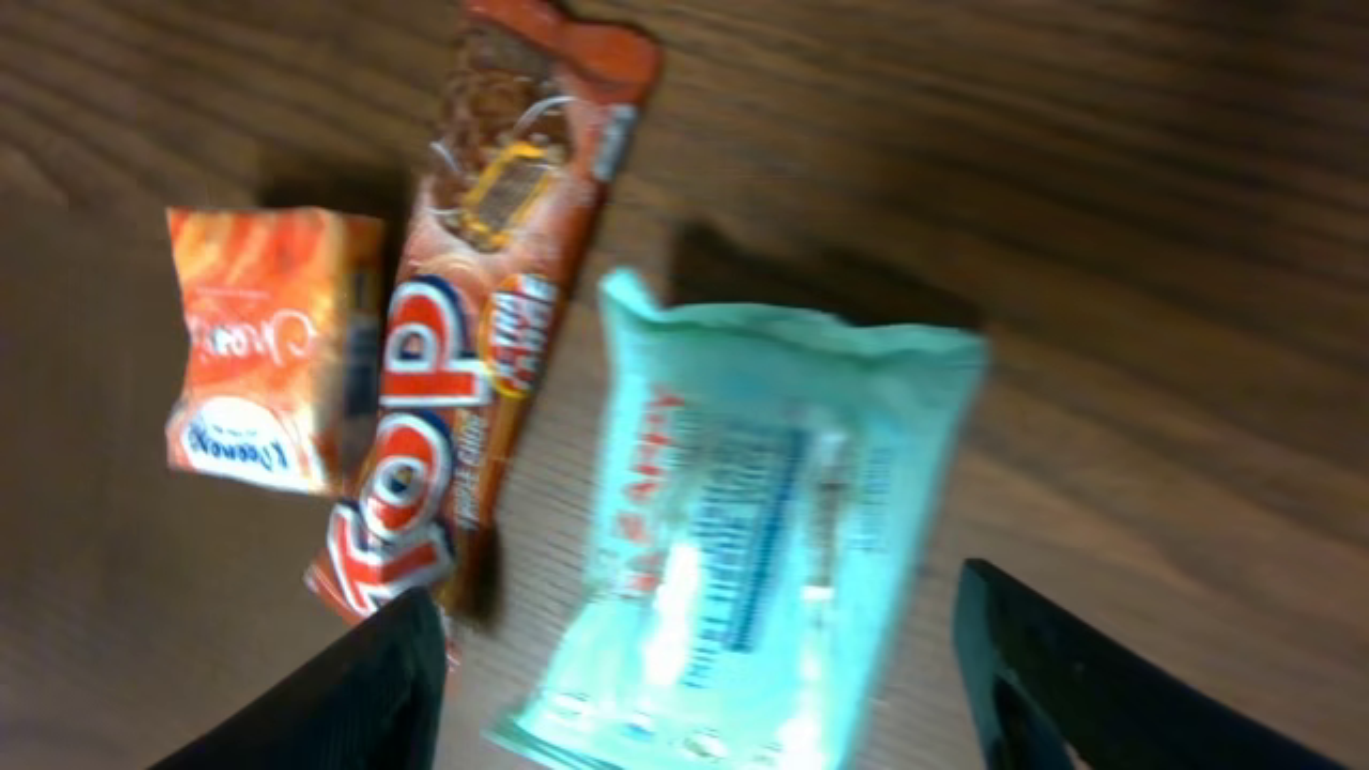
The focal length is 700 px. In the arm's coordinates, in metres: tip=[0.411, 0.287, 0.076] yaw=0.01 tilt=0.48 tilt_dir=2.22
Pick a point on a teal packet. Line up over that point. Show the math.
Teal packet: pixel (747, 567)
Spot straight below the gripper: (745, 547)
Error right in the image ≈ 0.000 m
Error up in the image ≈ -0.004 m
Image right, in the arm's axes = (cos(yaw), sin(yaw)) = (cos(0.01), sin(0.01)) = (1.000, 0.010)
Image up, in the arm's axes = (-sin(yaw), cos(yaw)) = (-0.010, 1.000)
Move = error right × image right + error up × image up = 0.000 × (1.000, 0.010) + (-0.004) × (-0.010, 1.000) = (0.000, -0.004) m
New position = tip + move = (0.411, 0.287) + (0.000, -0.004) = (0.411, 0.283) m
Length of the move = √(0.000² + (-0.004)²) = 0.004 m
Lined up to begin with (within 0.02 m)? 0.004 < 0.02, so yes
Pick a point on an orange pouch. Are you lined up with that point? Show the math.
Orange pouch: pixel (253, 341)
Spot straight below the gripper: (745, 547)
Error right in the image ≈ -0.127 m
Error up in the image ≈ 0.040 m
Image right, in the arm's axes = (cos(yaw), sin(yaw)) = (cos(0.01), sin(0.01)) = (1.000, 0.010)
Image up, in the arm's axes = (-sin(yaw), cos(yaw)) = (-0.010, 1.000)
Move = error right × image right + error up × image up = -0.127 × (1.000, 0.010) + 0.040 × (-0.010, 1.000) = (-0.127, 0.039) m
New position = tip + move = (0.411, 0.287) + (-0.127, 0.039) = (0.284, 0.326) m
Length of the move = √((-0.127)² + 0.039²) = 0.133 m
Lined up (within 0.02 m)? 0.133 ≥ 0.02, so no
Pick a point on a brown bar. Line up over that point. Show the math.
Brown bar: pixel (484, 321)
Spot straight below the gripper: (745, 547)
Error right in the image ≈ -0.068 m
Error up in the image ≈ 0.046 m
Image right, in the arm's axes = (cos(yaw), sin(yaw)) = (cos(0.01), sin(0.01)) = (1.000, 0.010)
Image up, in the arm's axes = (-sin(yaw), cos(yaw)) = (-0.010, 1.000)
Move = error right × image right + error up × image up = -0.068 × (1.000, 0.010) + 0.046 × (-0.010, 1.000) = (-0.068, 0.045) m
New position = tip + move = (0.411, 0.287) + (-0.068, 0.045) = (0.343, 0.332) m
Length of the move = √((-0.068)² + 0.045²) = 0.082 m
Lined up to begin with (within 0.02 m)? 0.082 ≥ 0.02, so no
